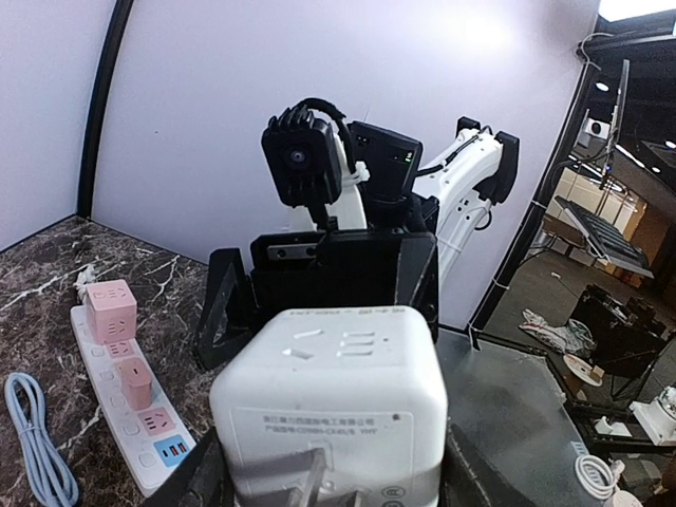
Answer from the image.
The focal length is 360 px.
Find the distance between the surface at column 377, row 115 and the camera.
Its depth is about 0.674 metres.
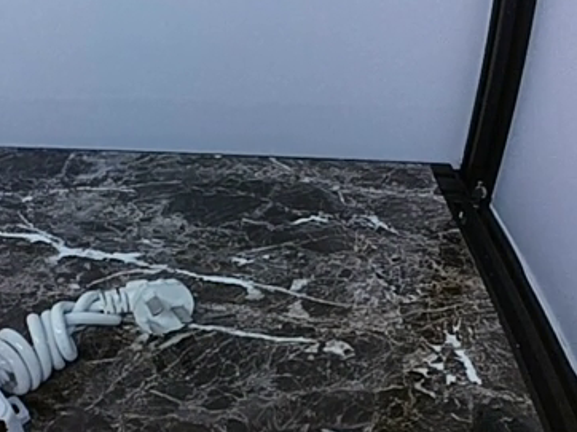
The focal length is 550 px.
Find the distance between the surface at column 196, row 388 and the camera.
Its depth is about 0.266 metres.
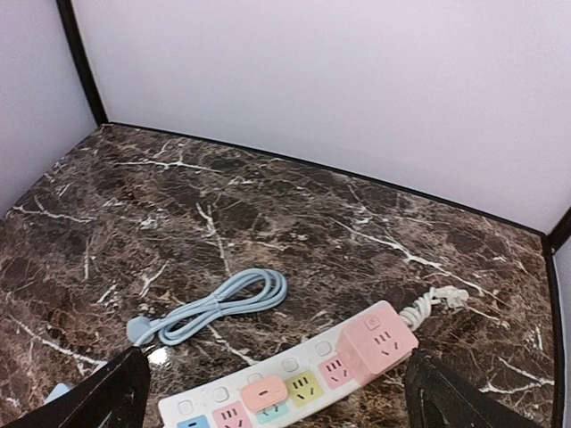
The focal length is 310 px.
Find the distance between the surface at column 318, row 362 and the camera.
Its depth is about 0.311 metres.
